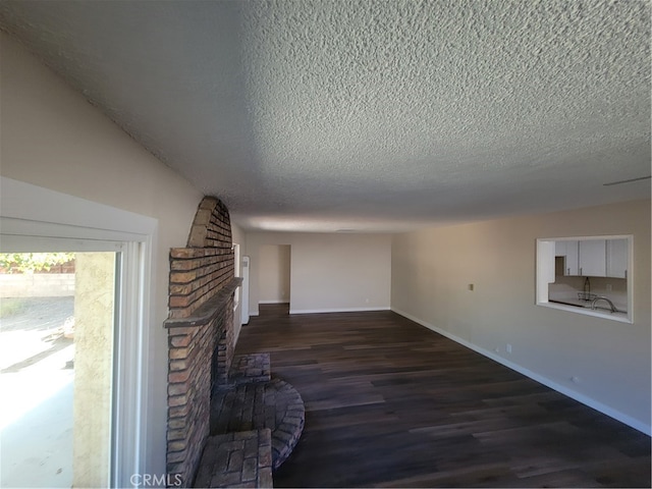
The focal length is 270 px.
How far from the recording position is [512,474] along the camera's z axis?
216 centimetres

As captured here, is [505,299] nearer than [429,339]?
Yes

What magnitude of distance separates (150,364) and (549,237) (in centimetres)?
442

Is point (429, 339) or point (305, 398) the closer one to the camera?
point (305, 398)

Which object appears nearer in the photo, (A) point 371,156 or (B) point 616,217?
(A) point 371,156

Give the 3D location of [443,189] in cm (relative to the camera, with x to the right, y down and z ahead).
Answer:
(94, -43, 213)

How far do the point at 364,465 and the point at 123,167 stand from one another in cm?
272

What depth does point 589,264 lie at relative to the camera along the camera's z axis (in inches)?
146

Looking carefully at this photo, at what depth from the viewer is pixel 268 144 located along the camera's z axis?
1.22m

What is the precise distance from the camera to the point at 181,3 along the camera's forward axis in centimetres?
50

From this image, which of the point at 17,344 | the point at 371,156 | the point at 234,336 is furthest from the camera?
the point at 234,336

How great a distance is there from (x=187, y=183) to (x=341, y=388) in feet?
10.1

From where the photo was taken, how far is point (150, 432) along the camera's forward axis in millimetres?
1304

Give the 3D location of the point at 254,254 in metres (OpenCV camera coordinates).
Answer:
(-1.91, 0.26, 7.14)

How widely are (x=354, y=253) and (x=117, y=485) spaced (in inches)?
278

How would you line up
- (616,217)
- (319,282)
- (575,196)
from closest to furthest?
(575,196), (616,217), (319,282)

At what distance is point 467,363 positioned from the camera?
168 inches

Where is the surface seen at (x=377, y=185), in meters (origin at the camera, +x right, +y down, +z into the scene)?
(0.38, -0.44, 2.00)

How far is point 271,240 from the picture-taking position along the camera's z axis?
738cm

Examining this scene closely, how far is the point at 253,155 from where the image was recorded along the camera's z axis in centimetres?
138

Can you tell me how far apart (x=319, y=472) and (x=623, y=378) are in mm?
3188

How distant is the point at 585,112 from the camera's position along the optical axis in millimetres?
930

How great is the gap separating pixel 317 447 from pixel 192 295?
1898mm
